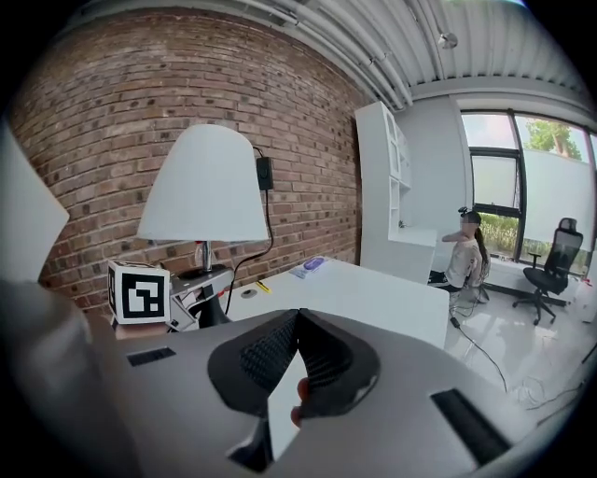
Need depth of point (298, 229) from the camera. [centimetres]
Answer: about 82.7 centimetres
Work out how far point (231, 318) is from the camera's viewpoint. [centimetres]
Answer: about 35.0 centimetres
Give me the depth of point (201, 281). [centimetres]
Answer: about 18.3 centimetres
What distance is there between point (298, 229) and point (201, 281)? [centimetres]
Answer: about 67.2 centimetres
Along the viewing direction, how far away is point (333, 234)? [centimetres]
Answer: about 104.0 centimetres
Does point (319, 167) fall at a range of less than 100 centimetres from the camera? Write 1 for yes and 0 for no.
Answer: 1
